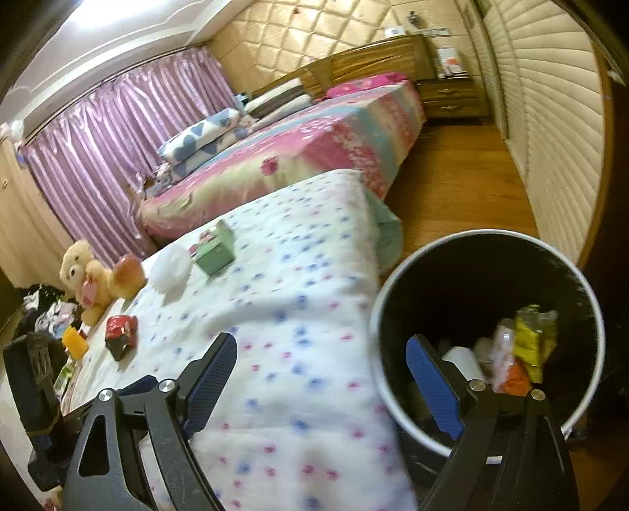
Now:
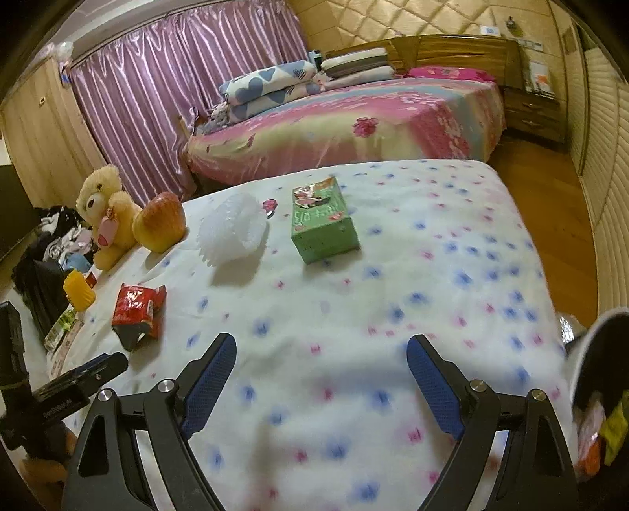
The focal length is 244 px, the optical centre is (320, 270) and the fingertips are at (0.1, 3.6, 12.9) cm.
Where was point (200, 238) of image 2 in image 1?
[151, 278]
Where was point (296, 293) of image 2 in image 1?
[202, 293]
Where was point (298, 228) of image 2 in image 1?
[197, 257]
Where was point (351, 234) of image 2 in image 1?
[228, 252]
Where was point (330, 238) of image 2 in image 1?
[217, 258]
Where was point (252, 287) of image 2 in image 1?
[183, 298]
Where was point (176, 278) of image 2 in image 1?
[143, 310]
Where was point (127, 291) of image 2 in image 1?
[112, 319]
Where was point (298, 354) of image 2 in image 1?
[198, 321]
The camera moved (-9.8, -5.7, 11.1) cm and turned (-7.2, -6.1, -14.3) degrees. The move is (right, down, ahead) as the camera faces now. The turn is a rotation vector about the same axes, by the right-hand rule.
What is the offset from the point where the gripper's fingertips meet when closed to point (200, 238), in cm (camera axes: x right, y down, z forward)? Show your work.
In image 1: (151, 278)
Lens distortion: too large to triangulate
Depth ~ 22.2 cm
Right of the camera ~ -12.0 cm
Down from the camera ~ -3.3 cm
From the fingertips = (right, down, depth) - fingertips = (-12.0, -3.3, 22.2) - (0.1, 3.6, 12.9) = (-12.1, -6.9, 9.3) cm
Between the fingers? no
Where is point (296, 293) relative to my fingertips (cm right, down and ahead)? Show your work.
In image 1: (202, 293)
Lens distortion: too large to triangulate
Depth ~ 18.2 cm
Right of the camera = (x - centre x) * depth / focal length = (296 - 320) * 18.2 / 244 = -1.8 cm
Down from the camera = (y - centre y) * depth / focal length = (293 - 270) * 18.2 / 244 = 1.7 cm
From the fingertips = (right, down, depth) - fingertips = (-1.8, 1.7, 18.2) - (0.1, 3.6, 12.9) = (-1.9, -1.9, 5.3) cm
Between the fingers? no
